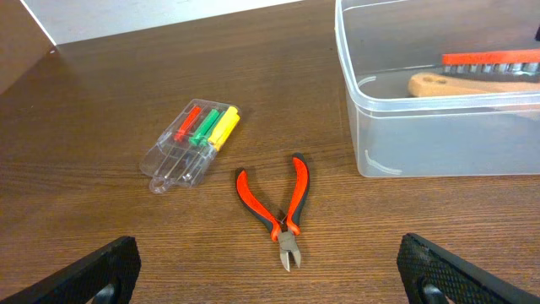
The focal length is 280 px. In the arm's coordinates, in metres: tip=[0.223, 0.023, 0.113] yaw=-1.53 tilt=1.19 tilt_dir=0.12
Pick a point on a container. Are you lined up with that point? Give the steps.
Container: pixel (452, 135)
Going straight down, the gripper lands: below the image
Error right in the image ≈ 0.119 m
Error up in the image ≈ 0.100 m
Image right, in the arm's axes = (cos(yaw), sin(yaw)) = (cos(-1.53), sin(-1.53)) = (0.041, -0.999)
Image up, in the arm's axes = (-sin(yaw), cos(yaw)) = (0.999, 0.041)
Move = error right × image right + error up × image up = 0.119 × (0.041, -0.999) + 0.100 × (0.999, 0.041) = (0.105, -0.115) m
New position = tip + move = (0.223, 0.023) + (0.105, -0.115) = (0.328, -0.092) m
Distance to move = √(0.105² + (-0.115)²) = 0.156 m
Lined up (within 0.02 m)? 0.156 ≥ 0.02, so no
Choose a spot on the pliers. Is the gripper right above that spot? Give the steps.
Pliers: pixel (280, 236)
Going straight down, the gripper lands: below the image
Error right in the image ≈ -0.012 m
Error up in the image ≈ 0.060 m
Image right, in the arm's axes = (cos(yaw), sin(yaw)) = (cos(-1.53), sin(-1.53)) = (0.041, -0.999)
Image up, in the arm's axes = (-sin(yaw), cos(yaw)) = (0.999, 0.041)
Move = error right × image right + error up × image up = -0.012 × (0.041, -0.999) + 0.060 × (0.999, 0.041) = (0.059, 0.014) m
New position = tip + move = (0.223, 0.023) + (0.059, 0.014) = (0.282, 0.037) m
Distance to move = √(0.059² + 0.014²) = 0.061 m
Lined up (within 0.02 m)? 0.061 ≥ 0.02, so no
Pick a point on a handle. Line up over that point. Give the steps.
Handle: pixel (299, 160)
Going straight down, the gripper lands: below the image
Error right in the image ≈ 0.007 m
Error up in the image ≈ 0.132 m
Image right, in the arm's axes = (cos(yaw), sin(yaw)) = (cos(-1.53), sin(-1.53)) = (0.041, -0.999)
Image up, in the arm's axes = (-sin(yaw), cos(yaw)) = (0.999, 0.041)
Move = error right × image right + error up × image up = 0.007 × (0.041, -0.999) + 0.132 × (0.999, 0.041) = (0.132, -0.002) m
New position = tip + move = (0.223, 0.023) + (0.132, -0.002) = (0.355, 0.021) m
Distance to move = √(0.132² + (-0.002)²) = 0.132 m
Lined up before moving (within 0.02 m)? 0.132 ≥ 0.02, so no
